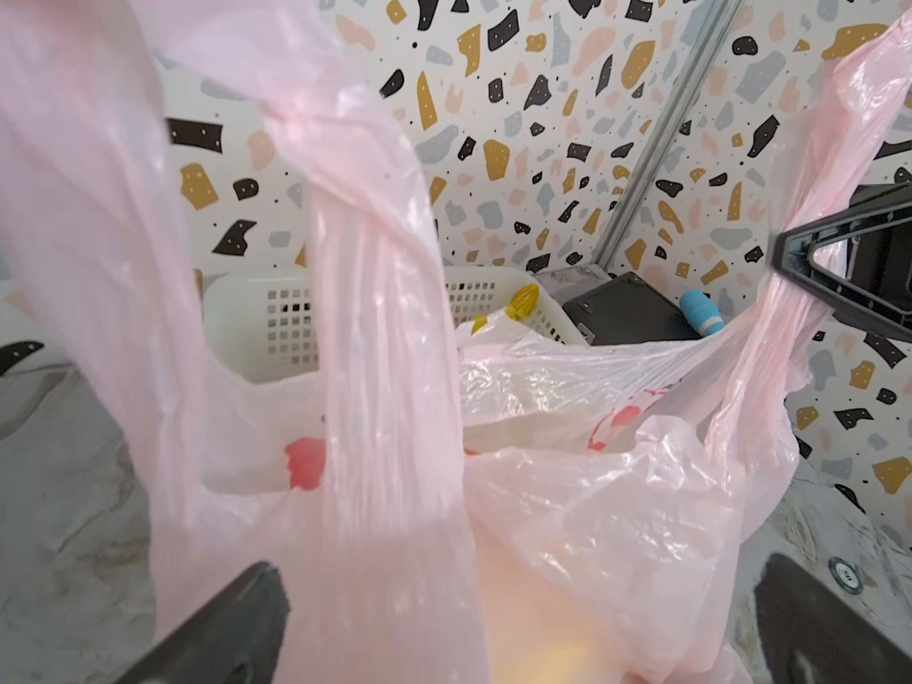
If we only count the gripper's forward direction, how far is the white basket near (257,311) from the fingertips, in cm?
32.1
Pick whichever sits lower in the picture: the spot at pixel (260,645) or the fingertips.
the spot at pixel (260,645)
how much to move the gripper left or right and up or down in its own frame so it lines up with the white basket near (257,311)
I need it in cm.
left 23.7, down 10.4
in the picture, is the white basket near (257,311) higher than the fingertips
yes
